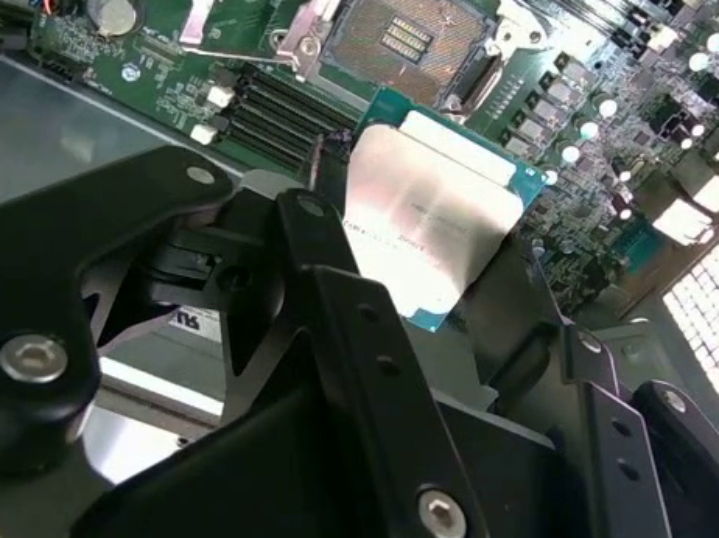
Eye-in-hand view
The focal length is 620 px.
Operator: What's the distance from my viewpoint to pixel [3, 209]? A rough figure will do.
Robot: The depth is 8 centimetres.
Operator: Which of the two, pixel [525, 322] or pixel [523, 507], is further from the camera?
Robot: Pixel [525, 322], it's more distant.
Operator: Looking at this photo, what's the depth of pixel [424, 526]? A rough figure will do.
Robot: The depth is 6 centimetres.
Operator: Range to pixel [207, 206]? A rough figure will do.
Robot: Approximately 10 centimetres.
